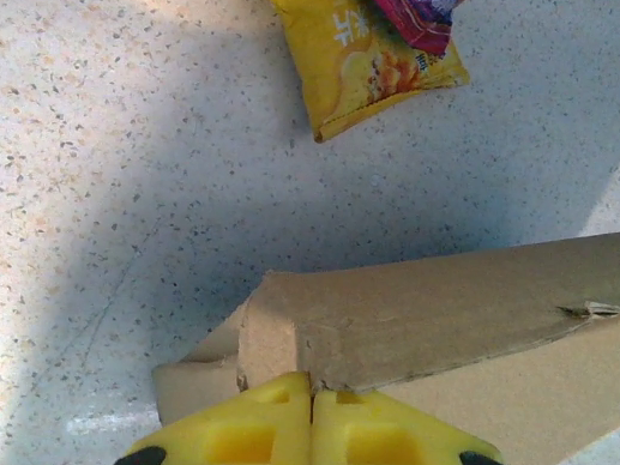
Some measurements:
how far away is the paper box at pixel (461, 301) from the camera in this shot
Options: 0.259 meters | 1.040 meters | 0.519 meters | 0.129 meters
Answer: 0.129 meters
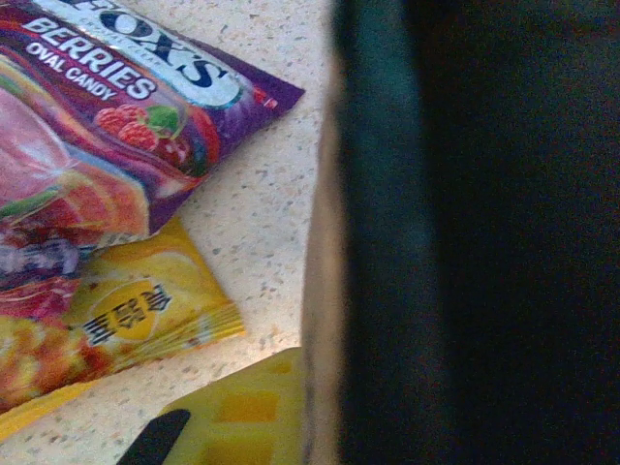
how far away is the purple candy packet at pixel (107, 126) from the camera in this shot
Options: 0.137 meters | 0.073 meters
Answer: 0.137 meters
